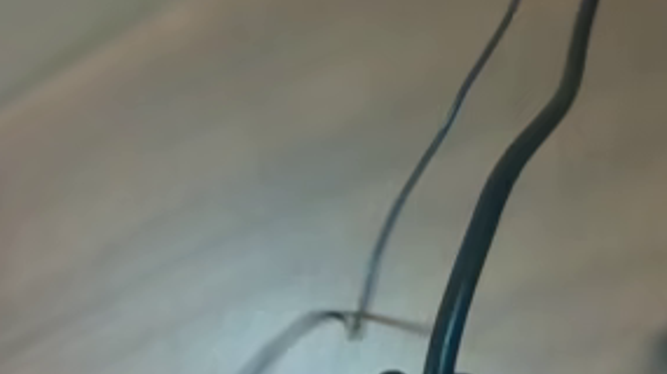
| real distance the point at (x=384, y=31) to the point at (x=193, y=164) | 0.176 metres. |
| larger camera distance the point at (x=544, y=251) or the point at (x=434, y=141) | The point at (x=434, y=141). |
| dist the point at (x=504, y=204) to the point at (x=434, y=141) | 0.061 metres. |
